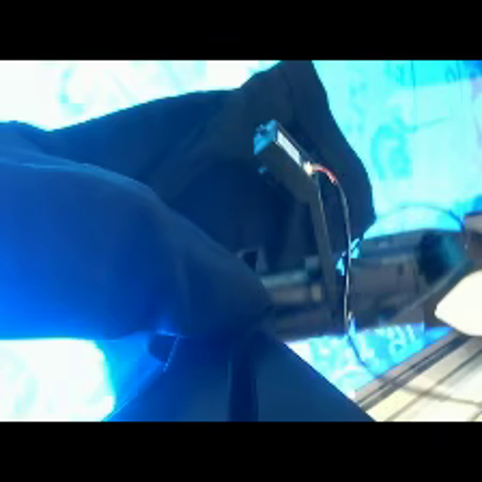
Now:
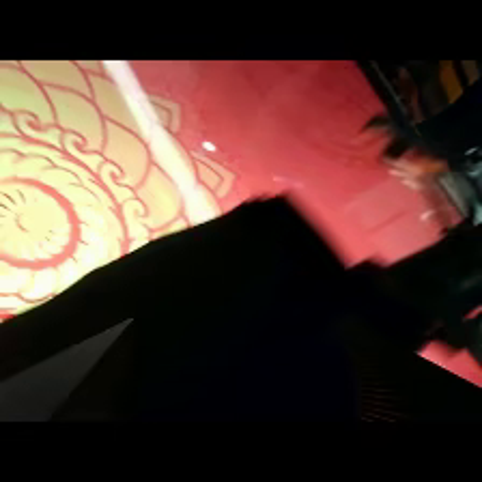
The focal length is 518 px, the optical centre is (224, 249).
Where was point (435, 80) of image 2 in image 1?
out of view
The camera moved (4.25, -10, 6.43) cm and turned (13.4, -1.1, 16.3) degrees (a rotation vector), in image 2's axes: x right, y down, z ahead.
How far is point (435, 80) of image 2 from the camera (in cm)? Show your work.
Same point in image 1: out of view, so can't triangulate
Depth by eye ≈ 88.2 cm
